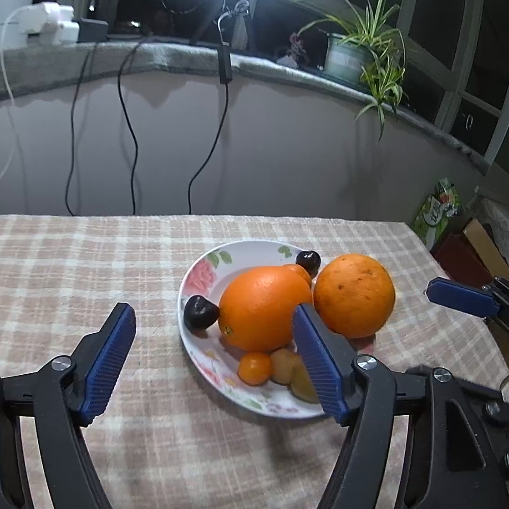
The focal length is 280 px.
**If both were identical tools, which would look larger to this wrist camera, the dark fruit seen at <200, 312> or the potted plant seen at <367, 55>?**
The dark fruit.

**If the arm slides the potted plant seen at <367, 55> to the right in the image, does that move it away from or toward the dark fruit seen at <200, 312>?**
Away from.

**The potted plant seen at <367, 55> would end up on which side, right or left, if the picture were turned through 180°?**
Left.

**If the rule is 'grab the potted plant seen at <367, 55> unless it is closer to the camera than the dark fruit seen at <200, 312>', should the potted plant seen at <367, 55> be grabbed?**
Yes.

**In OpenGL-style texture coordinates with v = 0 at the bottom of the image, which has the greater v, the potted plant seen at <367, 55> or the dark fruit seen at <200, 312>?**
The potted plant.

